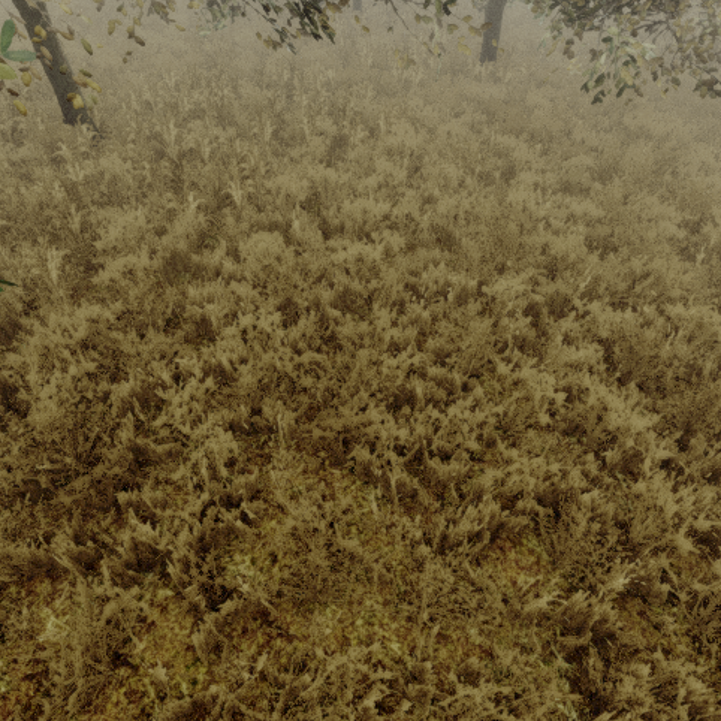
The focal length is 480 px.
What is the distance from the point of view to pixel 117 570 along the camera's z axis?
9.45 feet

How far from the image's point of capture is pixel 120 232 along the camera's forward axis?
5.17 m

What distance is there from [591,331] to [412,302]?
186cm

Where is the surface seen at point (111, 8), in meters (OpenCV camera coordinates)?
(-7.48, -10.58, 14.38)

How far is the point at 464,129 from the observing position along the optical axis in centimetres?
922

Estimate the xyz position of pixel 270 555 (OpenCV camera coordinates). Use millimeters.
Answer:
(-620, 1335, 3267)

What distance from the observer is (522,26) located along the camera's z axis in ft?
54.7

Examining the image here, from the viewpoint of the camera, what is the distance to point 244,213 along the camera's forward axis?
6036 millimetres

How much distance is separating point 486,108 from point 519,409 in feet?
27.4

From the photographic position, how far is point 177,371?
165 inches

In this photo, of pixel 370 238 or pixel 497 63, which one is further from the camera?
pixel 497 63

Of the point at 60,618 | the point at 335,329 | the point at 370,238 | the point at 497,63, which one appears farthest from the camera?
the point at 497,63

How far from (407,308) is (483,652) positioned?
9.96 feet

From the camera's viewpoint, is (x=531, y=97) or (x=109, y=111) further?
(x=531, y=97)

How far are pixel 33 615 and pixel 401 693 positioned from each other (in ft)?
7.32

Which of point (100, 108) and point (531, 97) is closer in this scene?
point (100, 108)

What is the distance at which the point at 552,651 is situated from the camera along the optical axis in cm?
294

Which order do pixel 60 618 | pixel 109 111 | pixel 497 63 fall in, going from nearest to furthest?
pixel 60 618
pixel 109 111
pixel 497 63

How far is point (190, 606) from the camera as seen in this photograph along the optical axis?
2.74 m

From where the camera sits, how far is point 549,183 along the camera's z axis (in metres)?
7.55

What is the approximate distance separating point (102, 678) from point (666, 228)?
7477 mm

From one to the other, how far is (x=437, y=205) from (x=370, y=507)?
466 cm

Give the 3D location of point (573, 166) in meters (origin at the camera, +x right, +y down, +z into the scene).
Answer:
(3.34, -3.04, 7.53)
